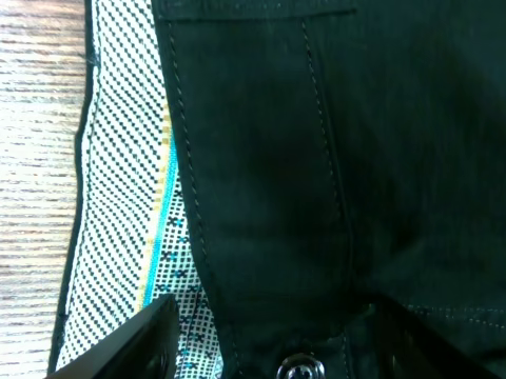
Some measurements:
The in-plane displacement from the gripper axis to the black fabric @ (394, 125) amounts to 3.7 centimetres to the right and 4.3 centimetres up.
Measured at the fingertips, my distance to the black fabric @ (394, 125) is 6.6 centimetres.
